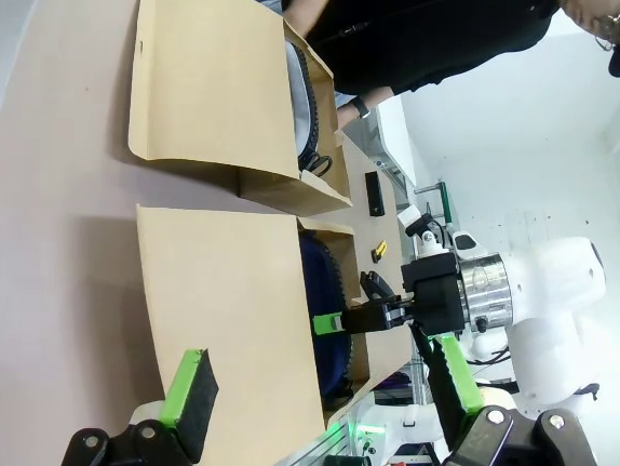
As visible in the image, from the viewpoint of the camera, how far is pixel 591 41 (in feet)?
7.001

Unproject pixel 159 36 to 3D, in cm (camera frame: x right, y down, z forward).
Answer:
(-15.8, -20.8, 35.6)

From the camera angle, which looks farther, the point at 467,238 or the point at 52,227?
the point at 467,238

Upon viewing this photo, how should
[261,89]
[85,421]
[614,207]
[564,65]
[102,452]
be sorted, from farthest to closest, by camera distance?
1. [614,207]
2. [564,65]
3. [261,89]
4. [85,421]
5. [102,452]

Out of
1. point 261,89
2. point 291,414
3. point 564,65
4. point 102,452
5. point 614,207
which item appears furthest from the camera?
point 614,207

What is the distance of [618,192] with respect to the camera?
3.031 meters

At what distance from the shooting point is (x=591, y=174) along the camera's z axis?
318.7cm

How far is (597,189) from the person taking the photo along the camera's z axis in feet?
10.293

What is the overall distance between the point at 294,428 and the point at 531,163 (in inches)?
155.26

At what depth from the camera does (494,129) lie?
326.7 cm

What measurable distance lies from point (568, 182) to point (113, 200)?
13.368ft

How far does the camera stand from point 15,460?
17.5 cm

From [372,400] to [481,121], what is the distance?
290.2cm

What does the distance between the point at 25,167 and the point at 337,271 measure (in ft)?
1.190

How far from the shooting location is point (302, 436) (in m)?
0.361

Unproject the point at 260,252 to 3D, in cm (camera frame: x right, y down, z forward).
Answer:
(-4.6, 1.8, 36.3)

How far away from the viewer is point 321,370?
1.491 feet

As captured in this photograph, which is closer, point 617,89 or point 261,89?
point 261,89

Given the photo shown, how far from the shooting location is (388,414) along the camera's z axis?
100.4 centimetres

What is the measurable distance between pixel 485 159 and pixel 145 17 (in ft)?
12.763

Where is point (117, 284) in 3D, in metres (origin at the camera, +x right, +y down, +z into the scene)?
(-0.160, 0.042, 0.297)

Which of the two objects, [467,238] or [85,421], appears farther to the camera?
[467,238]

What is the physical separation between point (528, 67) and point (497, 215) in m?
1.528
